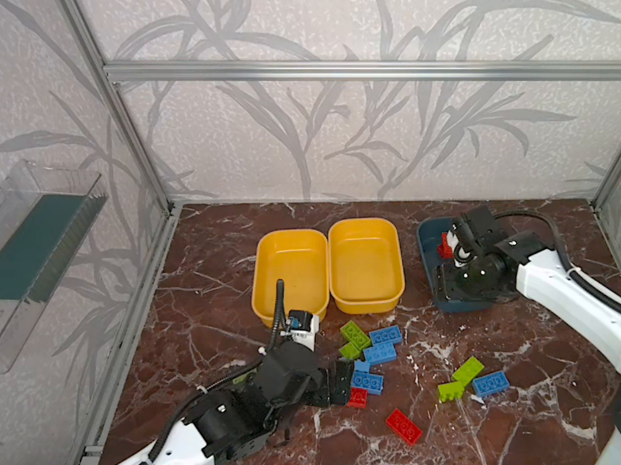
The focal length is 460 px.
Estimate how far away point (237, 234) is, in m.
1.171
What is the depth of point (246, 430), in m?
0.543
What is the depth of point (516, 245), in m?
0.635
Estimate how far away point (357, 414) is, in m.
0.877
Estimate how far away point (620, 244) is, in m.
1.192
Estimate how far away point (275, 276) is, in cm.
108.8
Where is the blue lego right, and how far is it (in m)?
(490, 383), 0.894 m
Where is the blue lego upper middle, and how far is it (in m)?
(378, 352), 0.939 m
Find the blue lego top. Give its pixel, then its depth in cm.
(387, 335), 95.6 cm
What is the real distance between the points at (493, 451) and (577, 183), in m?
0.758
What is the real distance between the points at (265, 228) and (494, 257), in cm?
69.9
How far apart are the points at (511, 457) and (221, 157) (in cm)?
93.4
